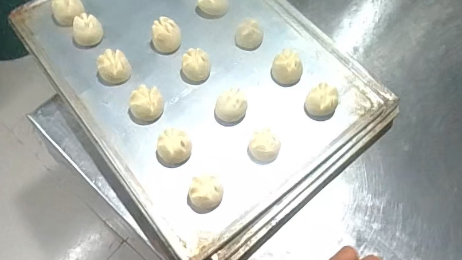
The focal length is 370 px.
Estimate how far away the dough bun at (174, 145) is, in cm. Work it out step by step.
Edges: (173, 128), (173, 167)
Physical span ≈ 4.9 cm
Span in pixels = 167 - 128 = 39 px
Distance = focal length * physical span / span in pixels = 370 * 4.9 / 39 = 46.5 cm
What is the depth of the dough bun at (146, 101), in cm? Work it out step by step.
Edges: (144, 84), (144, 122)
Physical span ≈ 4.9 cm
Span in pixels = 122 - 84 = 38 px
Distance = focal length * physical span / span in pixels = 370 * 4.9 / 38 = 47.7 cm
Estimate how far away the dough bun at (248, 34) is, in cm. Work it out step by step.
Edges: (249, 18), (249, 51)
Physical span ≈ 4.7 cm
Span in pixels = 51 - 18 = 33 px
Distance = focal length * physical span / span in pixels = 370 * 4.7 / 33 = 52.7 cm
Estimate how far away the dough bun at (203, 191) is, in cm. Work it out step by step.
Edges: (205, 174), (205, 213)
Physical span ≈ 4.5 cm
Span in pixels = 213 - 174 = 39 px
Distance = focal length * physical span / span in pixels = 370 * 4.5 / 39 = 42.7 cm
